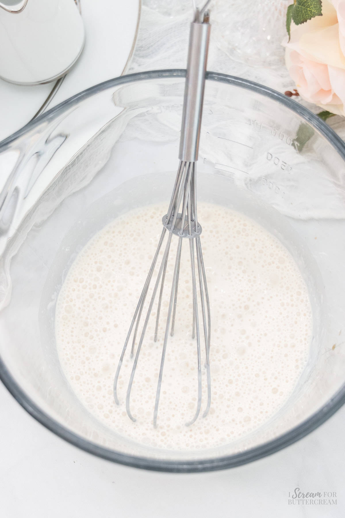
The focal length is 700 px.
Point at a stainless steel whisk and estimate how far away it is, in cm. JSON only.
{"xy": [182, 230], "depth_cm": 39.6}
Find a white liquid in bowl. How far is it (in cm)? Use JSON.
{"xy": [237, 329], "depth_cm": 46.9}
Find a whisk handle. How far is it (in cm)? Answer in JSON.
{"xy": [194, 88], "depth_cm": 33.1}
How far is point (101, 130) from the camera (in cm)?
45.3
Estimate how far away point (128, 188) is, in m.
0.49
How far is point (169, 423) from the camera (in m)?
0.45
